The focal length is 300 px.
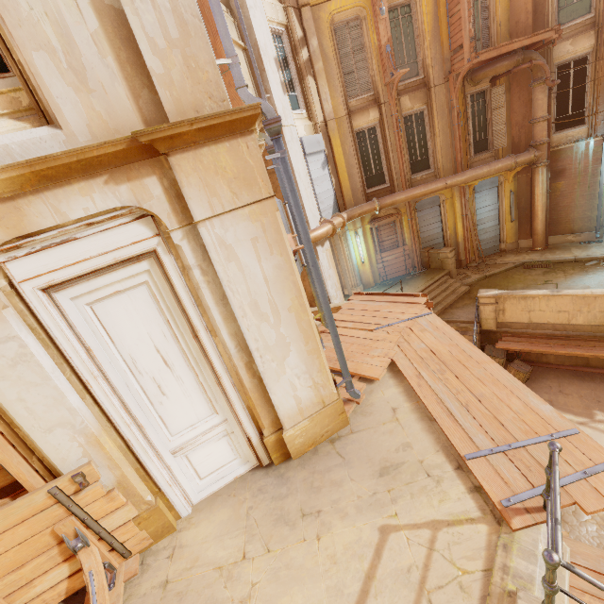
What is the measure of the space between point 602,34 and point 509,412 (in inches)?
632

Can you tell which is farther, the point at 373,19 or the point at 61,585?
the point at 373,19

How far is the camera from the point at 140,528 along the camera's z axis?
403 centimetres

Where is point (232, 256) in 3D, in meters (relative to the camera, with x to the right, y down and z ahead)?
(-0.83, -0.55, 3.62)

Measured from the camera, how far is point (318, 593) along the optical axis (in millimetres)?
3178

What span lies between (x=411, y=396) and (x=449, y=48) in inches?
573

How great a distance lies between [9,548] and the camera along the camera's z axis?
341 centimetres

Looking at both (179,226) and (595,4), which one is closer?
(179,226)

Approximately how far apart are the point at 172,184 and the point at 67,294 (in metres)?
1.64

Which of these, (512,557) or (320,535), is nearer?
(512,557)

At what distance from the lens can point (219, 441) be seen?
178 inches

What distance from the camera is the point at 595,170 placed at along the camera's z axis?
518 inches

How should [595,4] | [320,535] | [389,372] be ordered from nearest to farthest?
1. [320,535]
2. [389,372]
3. [595,4]

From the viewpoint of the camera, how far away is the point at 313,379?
15.0ft

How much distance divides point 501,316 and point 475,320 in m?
1.07

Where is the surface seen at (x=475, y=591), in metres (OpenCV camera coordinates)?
(1.63, 2.73, 2.85)

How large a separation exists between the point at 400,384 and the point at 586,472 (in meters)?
2.60

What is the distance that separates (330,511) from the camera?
3.89m

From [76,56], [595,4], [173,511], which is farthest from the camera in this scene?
[595,4]

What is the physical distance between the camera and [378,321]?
757 centimetres

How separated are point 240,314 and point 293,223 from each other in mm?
3425

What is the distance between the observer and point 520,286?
12945 millimetres

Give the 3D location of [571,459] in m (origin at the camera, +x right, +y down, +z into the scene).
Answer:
(3.14, 1.83, 3.52)
